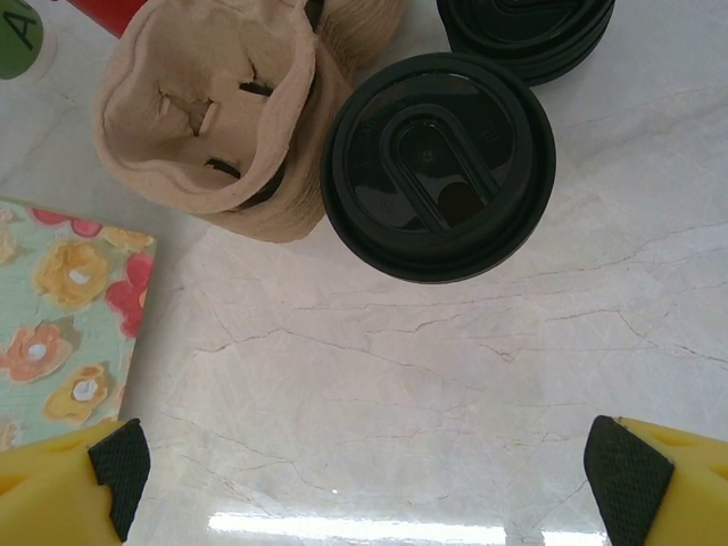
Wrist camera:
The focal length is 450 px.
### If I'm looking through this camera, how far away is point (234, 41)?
Roughly 21.9 centimetres.

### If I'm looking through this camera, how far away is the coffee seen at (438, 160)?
Roughly 16.0 centimetres.

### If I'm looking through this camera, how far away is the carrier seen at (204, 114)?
Roughly 24.7 centimetres.

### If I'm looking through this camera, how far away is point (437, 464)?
Roughly 26.5 centimetres.

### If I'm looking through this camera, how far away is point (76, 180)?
Roughly 35.6 centimetres.

